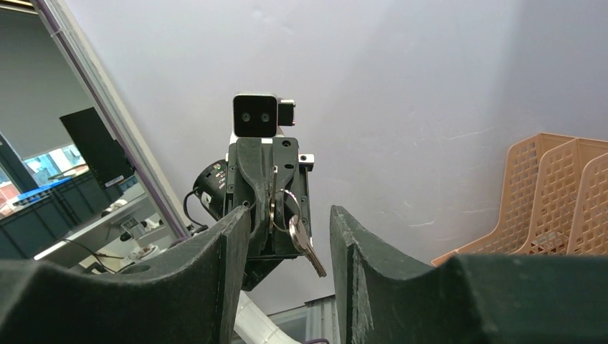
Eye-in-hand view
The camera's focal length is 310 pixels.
> What's the additional depth of the spot at (x=44, y=209) compared with the spot at (x=500, y=135)? Report lengths in cm. A rough figure will do. Don't use digits.
one hundred fifty-four centimetres
> How far away does the spot at (x=268, y=248) sit from the point where this was shot? Report lengths in cm. A rough figure will do. Don't use digits.
twenty-one centimetres
> If I'm looking through this camera, how far away is the spot at (x=333, y=112)? Report lengths in cm. A rough figure will do. Don't use digits.
sixty-eight centimetres
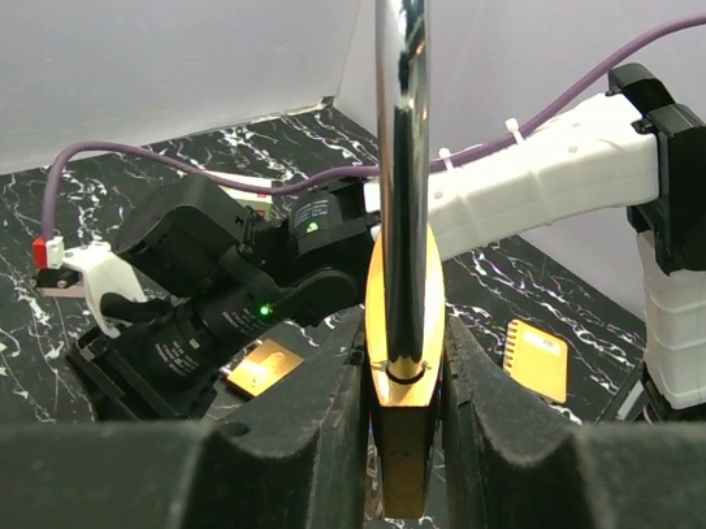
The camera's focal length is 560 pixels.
> What's the additional depth of the spot at (x=475, y=285) compared with the spot at (x=627, y=400)? Report lengths in cm. A rough figure will do. Don't use digits.
eleven centimetres
> How far away does the spot at (x=144, y=351) sit from the point where this was shot? Report lengths in cm. A rough figure will do. Don't use digits.
forty-one centimetres
> If I'm looking through this camera, how far away is the spot at (x=518, y=79)? Report lengths in cm. A rough figure will do. Don't use digits.
eighty-four centimetres
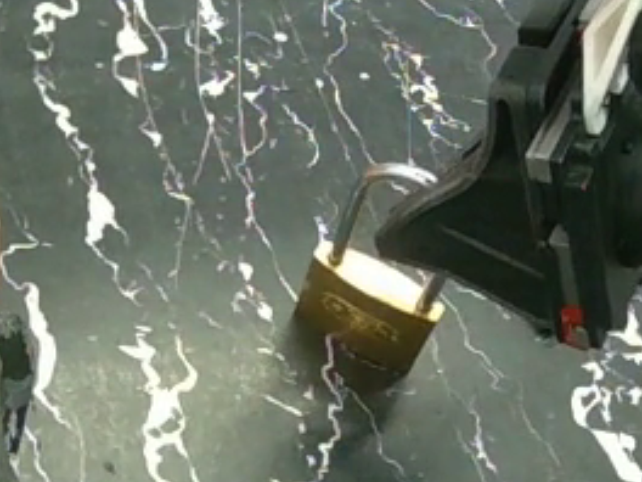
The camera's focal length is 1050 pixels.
> What's the additional depth of the spot at (x=407, y=10) compared with the spot at (x=322, y=419)? Report lengths in cm. A rough figure will do. Don't use digits.
seventeen centimetres
> How far away does the spot at (x=154, y=191) sit from the point where this was shot? Report lengths in cm. A rough figure will do. Don't use digits.
forty-eight centimetres
> If I'm looking through this camera, how far away is the spot at (x=592, y=198)? Report lengths in cm. A rough figure will do. Don't use digits.
twenty-nine centimetres
